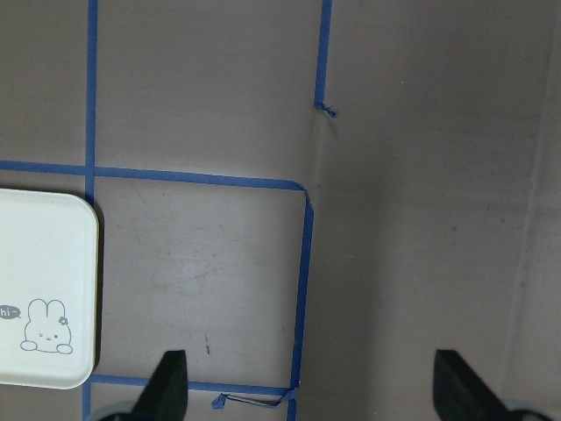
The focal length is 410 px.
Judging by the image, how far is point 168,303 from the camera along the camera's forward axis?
1.493ft

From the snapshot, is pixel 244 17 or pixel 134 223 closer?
pixel 244 17

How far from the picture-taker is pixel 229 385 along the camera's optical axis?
18.37 inches

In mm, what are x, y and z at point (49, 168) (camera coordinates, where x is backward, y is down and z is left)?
(-436, -47, 250)

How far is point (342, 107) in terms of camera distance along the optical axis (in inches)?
16.84

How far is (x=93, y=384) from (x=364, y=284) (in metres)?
0.331

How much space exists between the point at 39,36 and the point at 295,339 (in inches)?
16.66

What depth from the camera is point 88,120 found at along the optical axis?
43.0 cm

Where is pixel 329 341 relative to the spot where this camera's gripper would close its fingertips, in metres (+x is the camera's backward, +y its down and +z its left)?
(-0.301, 0.089, -0.040)

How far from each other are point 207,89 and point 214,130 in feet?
0.138

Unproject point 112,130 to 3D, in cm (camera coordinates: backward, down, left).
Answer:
(-43.1, -8.7, 18.0)

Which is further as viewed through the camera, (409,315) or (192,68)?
(409,315)

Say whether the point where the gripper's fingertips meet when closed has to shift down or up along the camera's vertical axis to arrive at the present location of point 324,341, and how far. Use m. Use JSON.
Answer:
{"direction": "down", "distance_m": 0.089}

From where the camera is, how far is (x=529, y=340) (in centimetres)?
46.1

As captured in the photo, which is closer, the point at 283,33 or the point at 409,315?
the point at 283,33

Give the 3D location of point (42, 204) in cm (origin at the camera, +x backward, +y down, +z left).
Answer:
(-44.0, -0.8, 26.0)

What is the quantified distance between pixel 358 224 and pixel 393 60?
0.175 m

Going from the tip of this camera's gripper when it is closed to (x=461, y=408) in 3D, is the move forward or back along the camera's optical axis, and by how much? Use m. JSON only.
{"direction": "back", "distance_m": 0.035}

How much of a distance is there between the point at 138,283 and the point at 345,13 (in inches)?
14.31

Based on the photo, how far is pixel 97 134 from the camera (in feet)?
1.416

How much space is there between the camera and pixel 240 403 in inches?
18.51

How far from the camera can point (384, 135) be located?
0.432 m

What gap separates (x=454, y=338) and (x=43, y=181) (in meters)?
0.486

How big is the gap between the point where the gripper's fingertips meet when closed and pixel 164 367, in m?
0.059

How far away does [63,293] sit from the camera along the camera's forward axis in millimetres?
453
